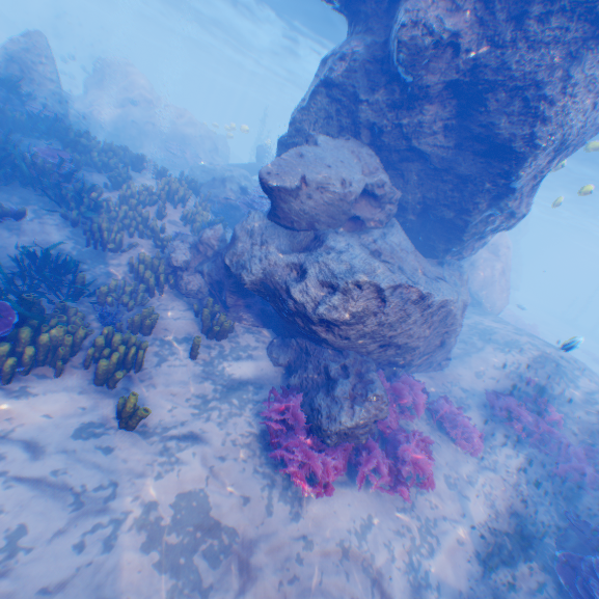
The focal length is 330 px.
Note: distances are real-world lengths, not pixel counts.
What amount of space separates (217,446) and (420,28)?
8.73 m

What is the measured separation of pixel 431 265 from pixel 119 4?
6054 centimetres

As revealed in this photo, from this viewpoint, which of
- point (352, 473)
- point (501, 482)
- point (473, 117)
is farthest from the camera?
point (501, 482)

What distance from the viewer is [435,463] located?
801 cm

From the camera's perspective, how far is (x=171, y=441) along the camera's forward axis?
5354 mm

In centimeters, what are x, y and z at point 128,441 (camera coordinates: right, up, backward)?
(-258, -215, -506)

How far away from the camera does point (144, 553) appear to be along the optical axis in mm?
3928

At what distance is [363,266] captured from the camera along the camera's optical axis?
680cm

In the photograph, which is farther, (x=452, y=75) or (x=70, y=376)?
(x=452, y=75)

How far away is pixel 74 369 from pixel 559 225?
6953cm

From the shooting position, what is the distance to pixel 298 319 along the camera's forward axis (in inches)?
277

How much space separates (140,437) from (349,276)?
14.9 feet

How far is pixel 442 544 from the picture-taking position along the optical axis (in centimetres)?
633

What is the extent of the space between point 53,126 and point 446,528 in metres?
15.6

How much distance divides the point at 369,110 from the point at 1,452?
942cm

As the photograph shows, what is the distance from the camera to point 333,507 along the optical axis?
5801 millimetres

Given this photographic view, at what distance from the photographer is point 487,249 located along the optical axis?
19343mm

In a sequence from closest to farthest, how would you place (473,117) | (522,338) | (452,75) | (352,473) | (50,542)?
(50,542)
(352,473)
(452,75)
(473,117)
(522,338)

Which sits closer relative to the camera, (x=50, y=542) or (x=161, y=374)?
(x=50, y=542)

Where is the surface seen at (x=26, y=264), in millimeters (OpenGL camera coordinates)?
(-6130, 793, -7576)

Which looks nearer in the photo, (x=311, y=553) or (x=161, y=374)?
(x=311, y=553)

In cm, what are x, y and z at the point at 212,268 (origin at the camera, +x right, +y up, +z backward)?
(-228, 82, -875)

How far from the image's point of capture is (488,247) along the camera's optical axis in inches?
762
